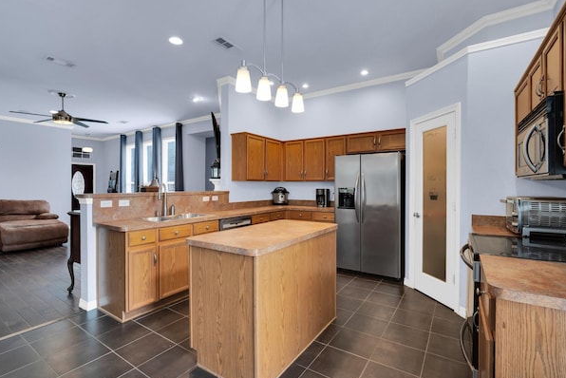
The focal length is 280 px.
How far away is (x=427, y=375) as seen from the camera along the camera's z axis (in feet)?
6.42

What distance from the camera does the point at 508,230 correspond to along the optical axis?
2413 mm

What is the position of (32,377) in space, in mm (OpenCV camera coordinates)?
(-1696, 1276, 1938)

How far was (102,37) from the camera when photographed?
334 centimetres

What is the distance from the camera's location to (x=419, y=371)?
1999 mm

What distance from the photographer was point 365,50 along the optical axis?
3.68m

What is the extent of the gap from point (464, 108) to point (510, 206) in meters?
1.03

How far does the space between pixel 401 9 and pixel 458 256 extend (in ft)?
8.49

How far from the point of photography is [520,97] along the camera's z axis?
7.43ft

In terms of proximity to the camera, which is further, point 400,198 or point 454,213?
point 400,198

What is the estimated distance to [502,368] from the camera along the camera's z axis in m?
1.03

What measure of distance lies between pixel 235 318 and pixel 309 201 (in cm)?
377

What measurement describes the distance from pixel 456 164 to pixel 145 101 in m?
5.70

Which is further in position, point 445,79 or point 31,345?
point 445,79

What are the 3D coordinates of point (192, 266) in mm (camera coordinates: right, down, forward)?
(-640, 545, 2005)

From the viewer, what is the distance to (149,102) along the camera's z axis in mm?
5909

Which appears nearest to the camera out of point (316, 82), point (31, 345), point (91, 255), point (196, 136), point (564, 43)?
point (564, 43)

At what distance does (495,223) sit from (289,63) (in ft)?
10.4

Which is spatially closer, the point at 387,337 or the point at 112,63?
the point at 387,337

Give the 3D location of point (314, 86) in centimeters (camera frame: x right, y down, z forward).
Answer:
(56, -181, 499)

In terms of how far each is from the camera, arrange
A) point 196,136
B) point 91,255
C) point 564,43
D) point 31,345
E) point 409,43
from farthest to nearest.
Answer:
point 196,136, point 409,43, point 91,255, point 31,345, point 564,43

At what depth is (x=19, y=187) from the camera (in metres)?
6.79

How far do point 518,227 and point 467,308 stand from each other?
75cm
